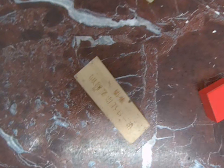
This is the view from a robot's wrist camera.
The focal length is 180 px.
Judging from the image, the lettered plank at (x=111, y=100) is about 0.075 m long.
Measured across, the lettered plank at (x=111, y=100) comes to 0.025 m.
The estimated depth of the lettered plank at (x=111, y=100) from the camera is 0.158 m.
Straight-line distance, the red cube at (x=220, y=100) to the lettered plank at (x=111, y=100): 0.104 m.
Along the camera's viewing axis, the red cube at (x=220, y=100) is 0.175 m out.
